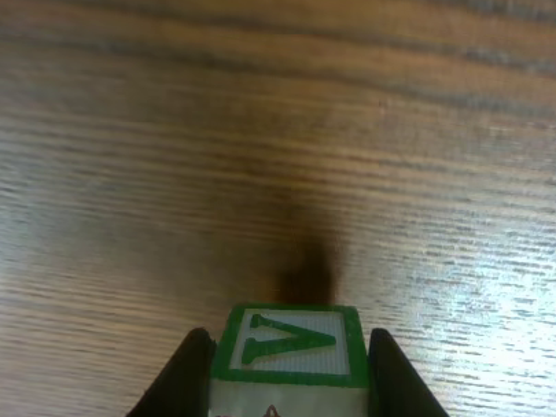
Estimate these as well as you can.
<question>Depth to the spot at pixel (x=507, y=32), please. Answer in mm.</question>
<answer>About 88 millimeters</answer>
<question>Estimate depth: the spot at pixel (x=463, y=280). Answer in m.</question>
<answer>About 0.109 meters</answer>
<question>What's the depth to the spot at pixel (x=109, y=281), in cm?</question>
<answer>About 11.7 centimeters</answer>
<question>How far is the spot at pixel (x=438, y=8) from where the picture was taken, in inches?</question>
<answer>About 3.4 inches</answer>
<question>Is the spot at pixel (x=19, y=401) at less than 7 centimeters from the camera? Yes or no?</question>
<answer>No</answer>
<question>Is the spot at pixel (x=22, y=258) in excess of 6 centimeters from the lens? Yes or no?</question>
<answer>Yes</answer>
